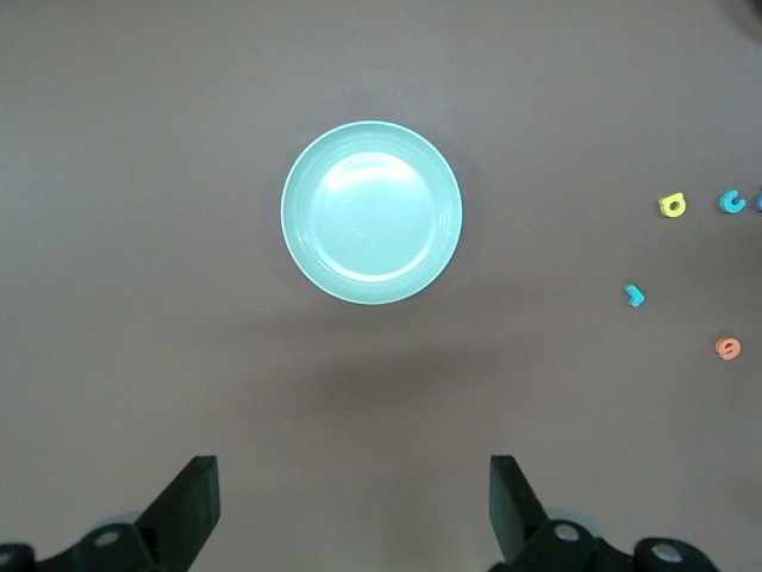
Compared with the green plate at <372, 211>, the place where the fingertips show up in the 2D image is lower.
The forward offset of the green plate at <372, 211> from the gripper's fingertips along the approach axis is 37cm.
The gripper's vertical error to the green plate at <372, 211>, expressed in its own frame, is 12cm up.
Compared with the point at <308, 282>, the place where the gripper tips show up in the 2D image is lower.
